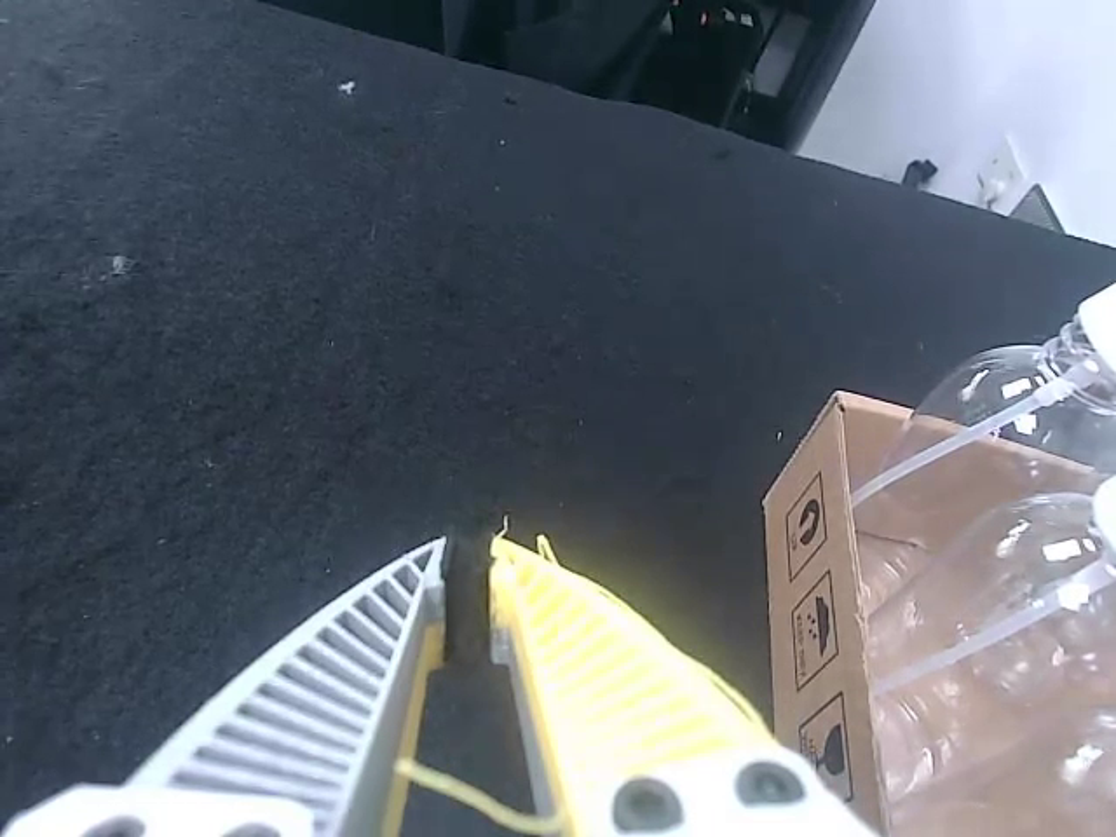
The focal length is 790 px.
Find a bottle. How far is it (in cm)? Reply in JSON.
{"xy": [1043, 400], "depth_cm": 16.5}
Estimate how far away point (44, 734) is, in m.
0.18
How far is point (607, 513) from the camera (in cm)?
25.3
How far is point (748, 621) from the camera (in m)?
0.24
